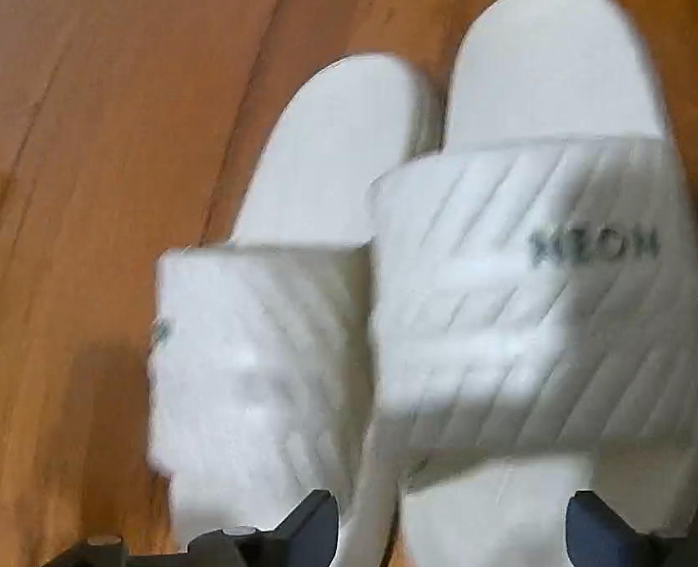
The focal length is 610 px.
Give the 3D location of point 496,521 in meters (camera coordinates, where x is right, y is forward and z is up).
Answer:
(0.045, 0.183, -0.075)

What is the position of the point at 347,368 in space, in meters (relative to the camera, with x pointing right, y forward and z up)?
(-0.001, 0.202, -0.027)

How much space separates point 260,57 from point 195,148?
73 mm

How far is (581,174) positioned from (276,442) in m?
0.13

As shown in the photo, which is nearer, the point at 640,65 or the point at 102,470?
the point at 640,65

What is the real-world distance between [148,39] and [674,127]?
42.3cm

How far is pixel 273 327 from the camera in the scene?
0.20m

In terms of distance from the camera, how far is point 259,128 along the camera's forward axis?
35.1 centimetres

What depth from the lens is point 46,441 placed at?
0.37 meters

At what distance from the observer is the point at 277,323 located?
20.5cm

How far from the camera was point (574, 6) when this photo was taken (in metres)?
0.23

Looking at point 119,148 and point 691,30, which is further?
point 119,148

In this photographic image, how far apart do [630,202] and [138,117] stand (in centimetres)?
37.4

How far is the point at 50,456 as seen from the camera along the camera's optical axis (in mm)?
359

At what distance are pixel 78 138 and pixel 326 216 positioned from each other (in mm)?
315

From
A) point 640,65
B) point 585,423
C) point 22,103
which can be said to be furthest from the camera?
point 22,103

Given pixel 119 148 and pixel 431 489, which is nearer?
pixel 431 489

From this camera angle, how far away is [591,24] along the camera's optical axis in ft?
0.74

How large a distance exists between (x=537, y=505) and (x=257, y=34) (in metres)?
0.34

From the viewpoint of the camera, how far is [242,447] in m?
0.20

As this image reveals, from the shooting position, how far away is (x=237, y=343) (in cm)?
20.9

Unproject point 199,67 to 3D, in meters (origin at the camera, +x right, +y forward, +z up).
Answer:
(-0.108, 0.414, 0.152)

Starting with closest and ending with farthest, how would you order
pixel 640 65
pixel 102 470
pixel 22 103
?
pixel 640 65 → pixel 102 470 → pixel 22 103
